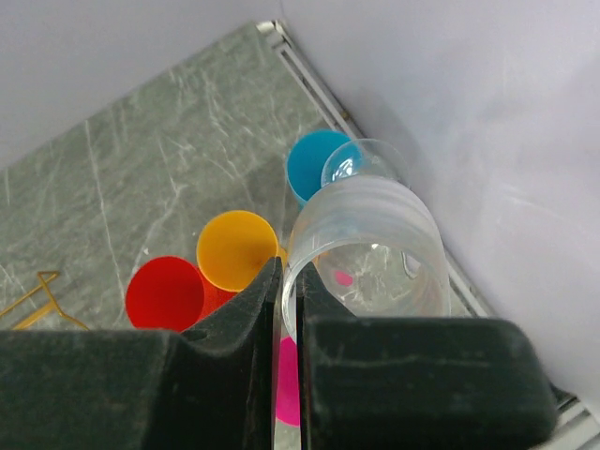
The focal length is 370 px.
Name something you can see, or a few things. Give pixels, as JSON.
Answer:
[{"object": "clear wine glass", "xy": [375, 246]}]

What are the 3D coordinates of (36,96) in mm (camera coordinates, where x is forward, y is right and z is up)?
(522, -388, 181)

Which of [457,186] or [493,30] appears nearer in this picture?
[493,30]

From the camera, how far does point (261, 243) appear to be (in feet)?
1.262

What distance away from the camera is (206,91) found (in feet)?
1.983

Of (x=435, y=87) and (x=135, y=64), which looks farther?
(x=135, y=64)

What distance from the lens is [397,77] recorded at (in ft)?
1.346

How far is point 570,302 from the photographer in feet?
1.193

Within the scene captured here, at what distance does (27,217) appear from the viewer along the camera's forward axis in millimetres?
576

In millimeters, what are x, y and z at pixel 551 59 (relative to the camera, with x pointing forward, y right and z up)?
(233, 156, 104)

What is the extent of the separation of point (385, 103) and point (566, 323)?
1.069 ft

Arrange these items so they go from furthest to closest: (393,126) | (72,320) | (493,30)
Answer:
(72,320) > (393,126) > (493,30)

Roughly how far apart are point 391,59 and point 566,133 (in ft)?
0.682

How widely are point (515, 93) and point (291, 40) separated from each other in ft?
1.469

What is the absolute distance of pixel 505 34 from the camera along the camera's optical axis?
252 mm

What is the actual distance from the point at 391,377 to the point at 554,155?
30.6 cm

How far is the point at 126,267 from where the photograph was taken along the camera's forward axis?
0.548m

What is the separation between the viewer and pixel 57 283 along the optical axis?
550mm
